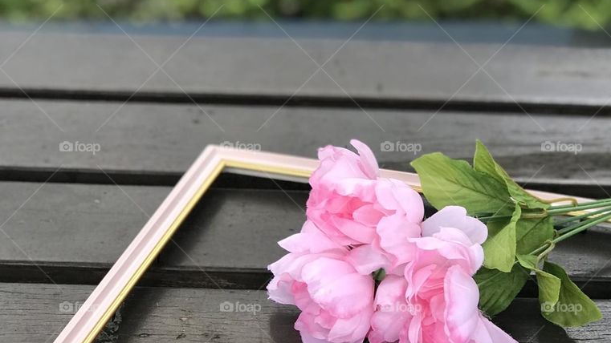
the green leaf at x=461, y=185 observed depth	93 cm.
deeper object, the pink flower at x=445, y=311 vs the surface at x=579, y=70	The surface at x=579, y=70.
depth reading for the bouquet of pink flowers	86 cm.
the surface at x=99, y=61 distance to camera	130 cm.
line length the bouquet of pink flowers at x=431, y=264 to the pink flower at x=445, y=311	3 cm.
